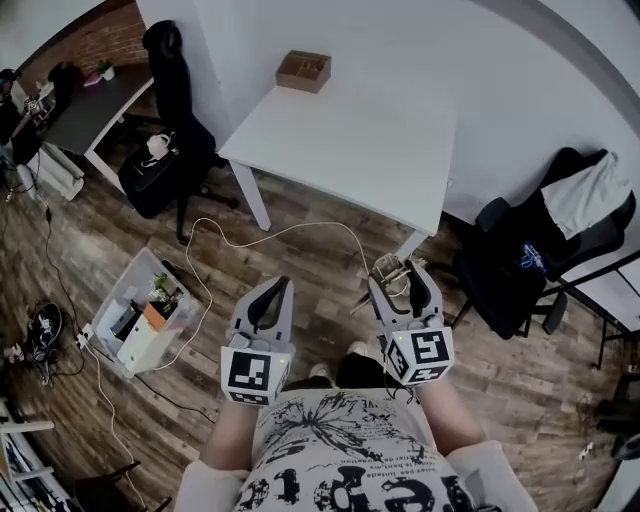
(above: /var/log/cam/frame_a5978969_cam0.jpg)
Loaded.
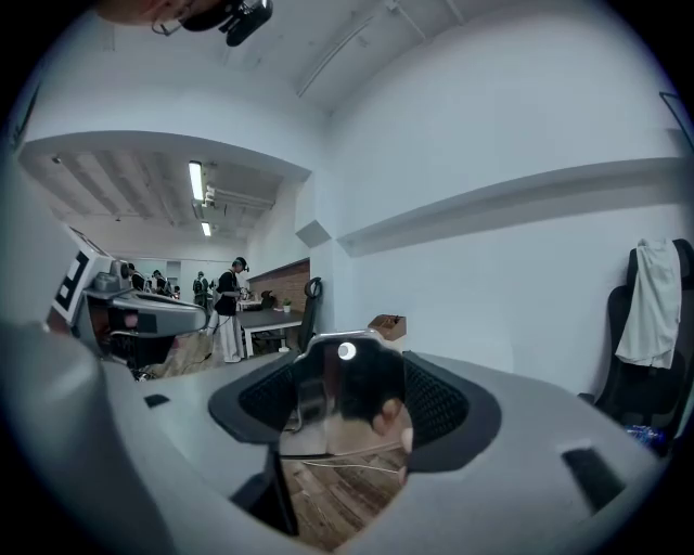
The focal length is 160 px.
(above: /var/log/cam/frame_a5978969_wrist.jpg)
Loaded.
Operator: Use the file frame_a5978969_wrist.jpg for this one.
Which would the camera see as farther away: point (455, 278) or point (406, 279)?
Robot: point (406, 279)
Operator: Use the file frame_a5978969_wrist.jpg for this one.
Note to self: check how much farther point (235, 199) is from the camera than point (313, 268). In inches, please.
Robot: 44.1
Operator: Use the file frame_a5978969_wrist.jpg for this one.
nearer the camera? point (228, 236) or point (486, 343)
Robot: point (486, 343)
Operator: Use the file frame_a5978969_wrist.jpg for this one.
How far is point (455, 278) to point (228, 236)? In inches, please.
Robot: 254.7
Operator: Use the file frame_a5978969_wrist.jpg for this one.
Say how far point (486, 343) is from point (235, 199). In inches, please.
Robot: 153.8
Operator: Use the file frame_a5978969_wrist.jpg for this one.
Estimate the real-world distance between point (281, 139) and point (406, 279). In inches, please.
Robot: 60.3
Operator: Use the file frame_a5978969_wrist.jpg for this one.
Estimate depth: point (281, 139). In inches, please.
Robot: 44.1
